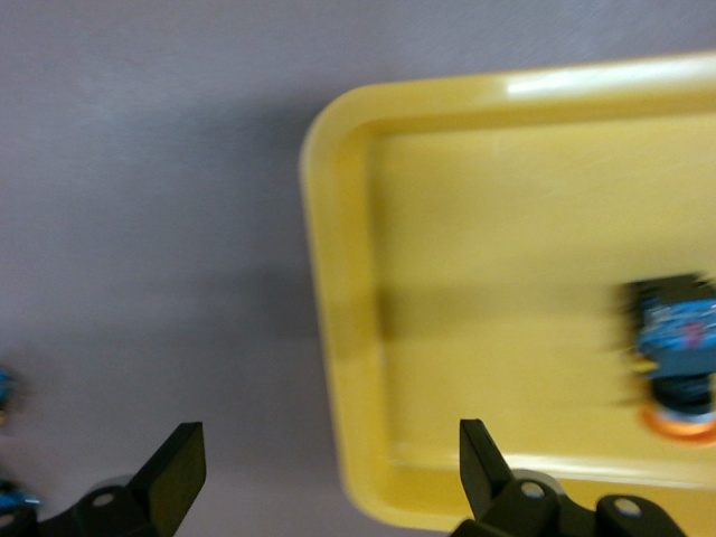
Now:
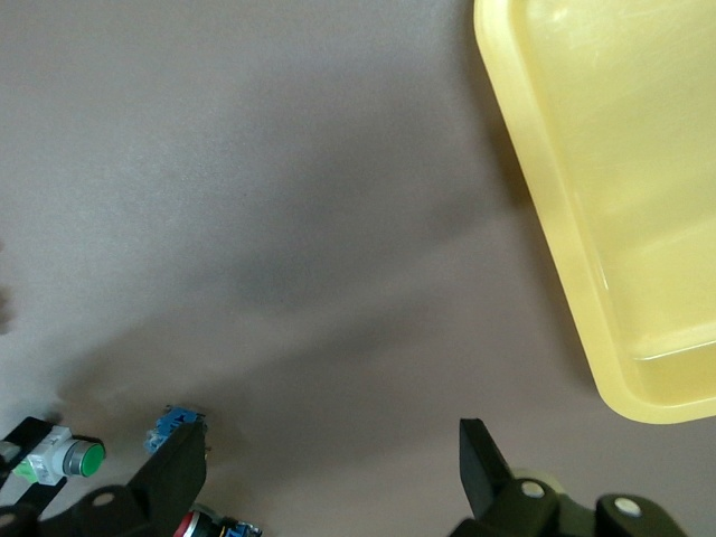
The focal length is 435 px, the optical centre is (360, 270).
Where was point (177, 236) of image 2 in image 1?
[29, 214]
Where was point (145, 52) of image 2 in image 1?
[42, 49]
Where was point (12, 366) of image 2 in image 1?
out of view
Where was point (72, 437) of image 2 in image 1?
out of view
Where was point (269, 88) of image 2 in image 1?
[144, 128]
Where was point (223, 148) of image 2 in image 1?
[92, 158]
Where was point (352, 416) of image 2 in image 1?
[149, 426]
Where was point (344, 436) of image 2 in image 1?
[137, 441]
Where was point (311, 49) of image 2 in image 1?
[188, 112]
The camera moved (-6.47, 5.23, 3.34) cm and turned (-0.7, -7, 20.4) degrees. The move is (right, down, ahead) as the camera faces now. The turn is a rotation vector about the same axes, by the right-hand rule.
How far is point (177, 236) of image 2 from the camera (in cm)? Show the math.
Same point in image 1: (29, 214)
Lens distortion: small
Without the rotation = (29, 214) rotated by (0.7, 7, -20.4) degrees = (106, 314)
Disparity in y = 314 - 236 = 78 px
Pixels from centre = 314 - 270 = 44 px
Depth = (focal length * move down - pixels from centre * move ahead) / disparity = (435 * 5.23 - 44 * 3.34) / 78 = (2275.05 - 146.96) / 78 = 2128.09 / 78 = 27.3 cm
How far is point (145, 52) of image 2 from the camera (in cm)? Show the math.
Same point in image 1: (42, 49)
Lens distortion: small
Without the rotation = (42, 49) rotated by (0.7, 7, -20.4) degrees = (64, 167)
Disparity in y = 167 - 52 = 115 px
Pixels from centre = 167 - 270 = -103 px
Depth = (focal length * move down - pixels from centre * move ahead) / disparity = (435 * 5.23 - (-103) * 3.34) / 115 = (2275.05 - (-344.02)) / 115 = 2619.07 / 115 = 22.8 cm
